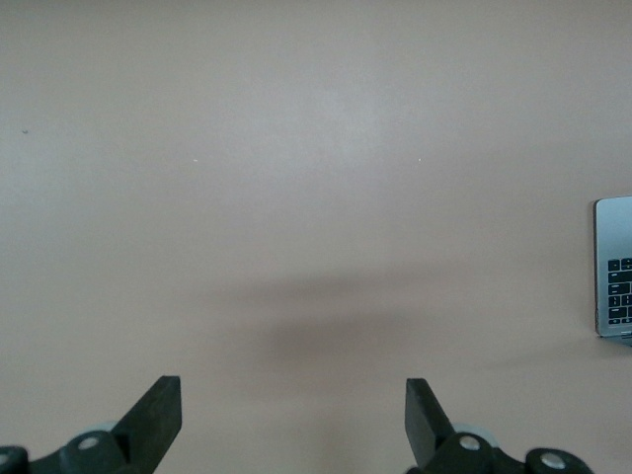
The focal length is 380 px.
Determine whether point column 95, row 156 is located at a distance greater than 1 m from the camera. No
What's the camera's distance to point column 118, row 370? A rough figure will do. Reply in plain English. Somewhere near 0.61 m.
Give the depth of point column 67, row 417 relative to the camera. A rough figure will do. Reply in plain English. Close to 0.62 m.
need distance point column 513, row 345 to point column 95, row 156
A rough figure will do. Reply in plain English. Around 0.70 m.
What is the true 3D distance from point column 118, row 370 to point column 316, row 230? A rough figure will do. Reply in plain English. The distance is about 0.39 m.
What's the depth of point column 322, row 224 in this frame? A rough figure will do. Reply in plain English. 0.57 m.
